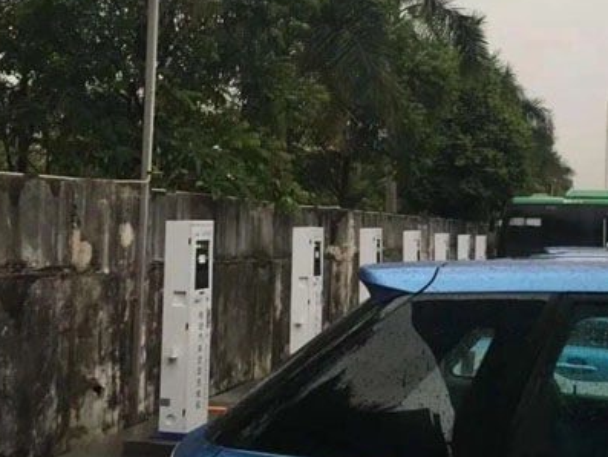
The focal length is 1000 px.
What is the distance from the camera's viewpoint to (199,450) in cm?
247

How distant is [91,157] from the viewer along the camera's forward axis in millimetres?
10991

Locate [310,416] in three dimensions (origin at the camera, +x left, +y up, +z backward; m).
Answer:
(-0.01, -0.44, -2.37)

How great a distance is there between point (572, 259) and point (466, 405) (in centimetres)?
72

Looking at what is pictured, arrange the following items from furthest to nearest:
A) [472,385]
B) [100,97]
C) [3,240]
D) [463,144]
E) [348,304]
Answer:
[463,144] → [348,304] → [100,97] → [3,240] → [472,385]

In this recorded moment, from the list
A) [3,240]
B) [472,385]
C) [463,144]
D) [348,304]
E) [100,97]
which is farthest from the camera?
[463,144]

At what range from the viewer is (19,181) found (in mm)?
6701

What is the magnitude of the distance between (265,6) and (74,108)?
2.49 metres

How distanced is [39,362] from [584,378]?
17.3 ft

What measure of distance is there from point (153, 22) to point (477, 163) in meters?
18.5

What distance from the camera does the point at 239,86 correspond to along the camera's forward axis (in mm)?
11684

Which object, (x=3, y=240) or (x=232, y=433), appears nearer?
(x=232, y=433)

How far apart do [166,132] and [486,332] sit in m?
8.55

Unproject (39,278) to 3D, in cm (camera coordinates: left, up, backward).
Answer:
(184, -34, -698)

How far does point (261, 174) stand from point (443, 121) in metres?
14.7

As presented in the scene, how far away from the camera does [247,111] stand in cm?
1189

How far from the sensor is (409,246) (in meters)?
13.6

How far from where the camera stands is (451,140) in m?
26.1

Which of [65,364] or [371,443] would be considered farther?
[65,364]

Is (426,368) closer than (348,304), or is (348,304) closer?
(426,368)

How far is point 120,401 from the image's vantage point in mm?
8255

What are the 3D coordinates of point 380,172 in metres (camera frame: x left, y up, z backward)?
(-1.94, 1.42, -25.12)

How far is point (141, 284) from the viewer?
27.7 feet
